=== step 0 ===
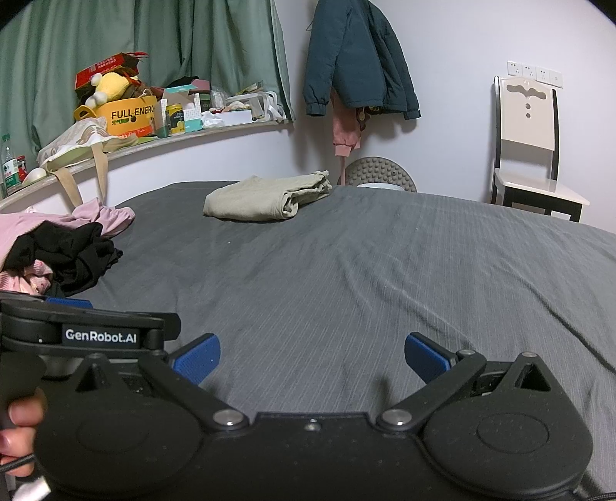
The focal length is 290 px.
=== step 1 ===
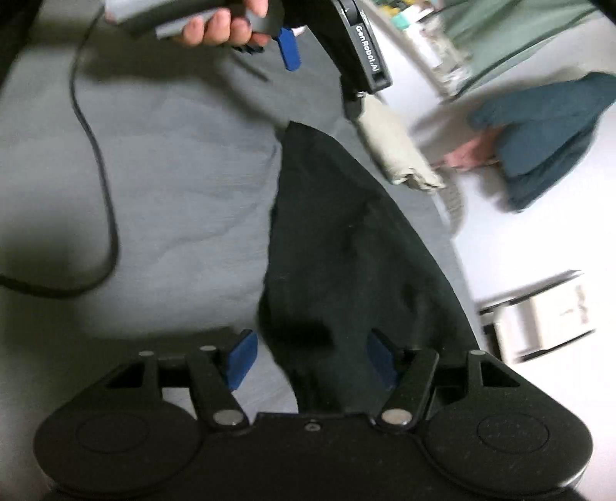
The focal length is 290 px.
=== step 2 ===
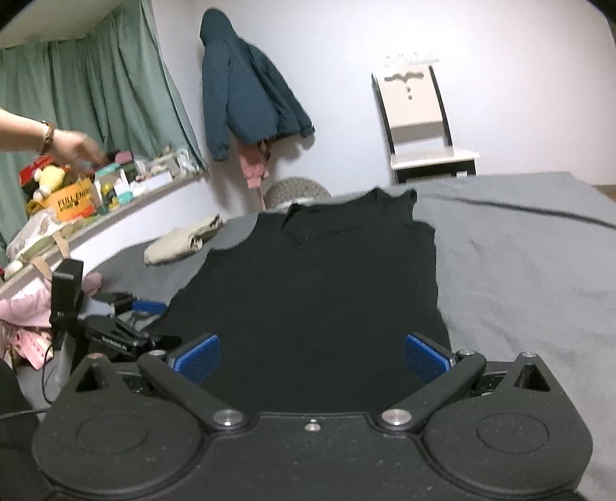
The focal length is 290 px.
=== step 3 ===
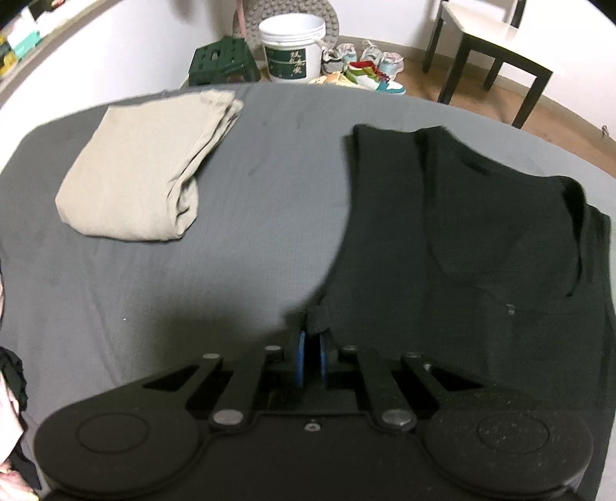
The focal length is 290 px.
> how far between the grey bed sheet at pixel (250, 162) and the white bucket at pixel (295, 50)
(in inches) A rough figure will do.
Looks like 34 inches.
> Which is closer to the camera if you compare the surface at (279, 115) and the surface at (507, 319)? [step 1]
The surface at (279, 115) is nearer the lens.
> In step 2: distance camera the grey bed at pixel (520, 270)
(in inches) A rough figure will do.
Maybe 9 inches.
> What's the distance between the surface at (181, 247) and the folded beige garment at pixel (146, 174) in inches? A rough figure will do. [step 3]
Roughly 3 inches.
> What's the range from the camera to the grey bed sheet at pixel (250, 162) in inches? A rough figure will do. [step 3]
Around 9 inches.
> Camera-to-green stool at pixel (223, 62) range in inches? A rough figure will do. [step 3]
Maybe 27 inches.
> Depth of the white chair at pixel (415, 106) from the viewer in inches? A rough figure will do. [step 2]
51 inches from the camera.
